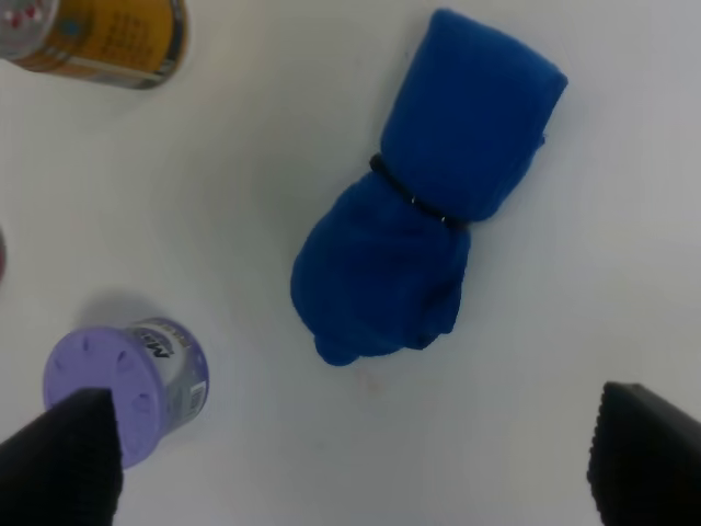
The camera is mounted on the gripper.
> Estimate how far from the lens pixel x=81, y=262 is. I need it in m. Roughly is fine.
0.41m.
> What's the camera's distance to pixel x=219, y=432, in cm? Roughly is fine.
About 38cm from the camera.
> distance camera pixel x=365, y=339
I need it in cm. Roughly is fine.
It's roughly 28cm from the lens.
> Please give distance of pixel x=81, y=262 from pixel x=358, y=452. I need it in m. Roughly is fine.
Somewhere around 0.20m.
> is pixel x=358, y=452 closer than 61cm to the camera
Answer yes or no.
yes
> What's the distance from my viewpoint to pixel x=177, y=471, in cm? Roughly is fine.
Around 40cm.
